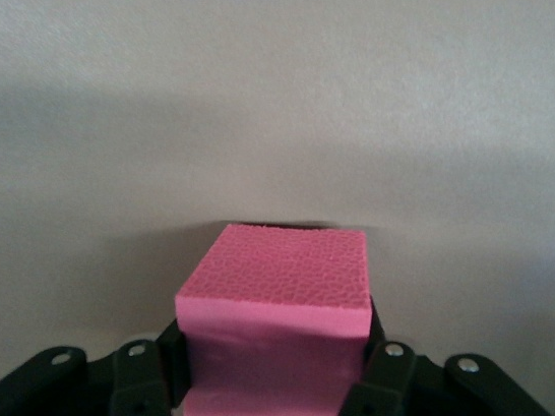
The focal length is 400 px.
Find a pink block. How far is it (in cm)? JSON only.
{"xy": [273, 308], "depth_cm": 11.8}
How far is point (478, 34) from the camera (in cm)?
18.0
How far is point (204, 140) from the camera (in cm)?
17.3
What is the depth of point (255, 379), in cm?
12.7
